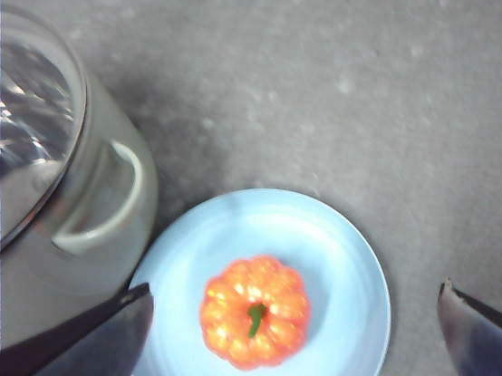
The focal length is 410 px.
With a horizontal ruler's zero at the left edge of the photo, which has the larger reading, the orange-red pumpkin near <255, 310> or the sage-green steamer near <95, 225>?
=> The orange-red pumpkin.
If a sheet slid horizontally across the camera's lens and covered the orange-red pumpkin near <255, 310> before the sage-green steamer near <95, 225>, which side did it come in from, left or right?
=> Right.
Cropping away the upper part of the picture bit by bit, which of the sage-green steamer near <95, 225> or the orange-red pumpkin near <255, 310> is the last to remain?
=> The orange-red pumpkin.
